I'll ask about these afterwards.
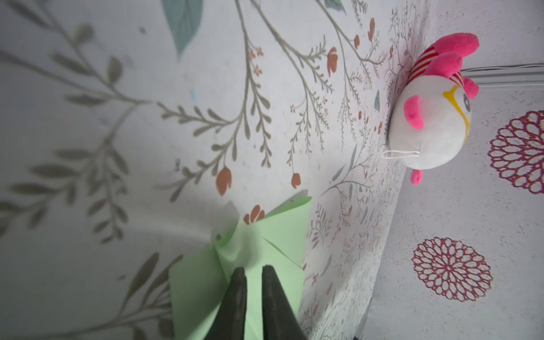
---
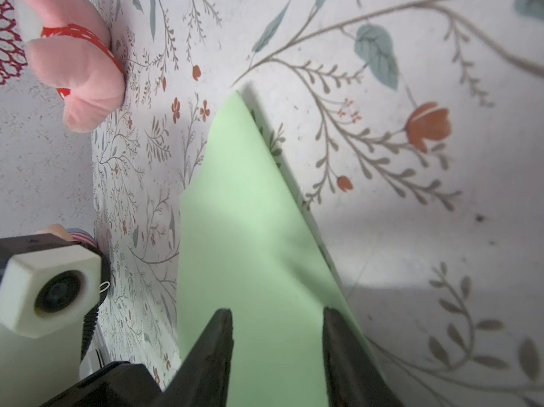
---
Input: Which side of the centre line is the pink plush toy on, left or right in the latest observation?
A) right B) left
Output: B
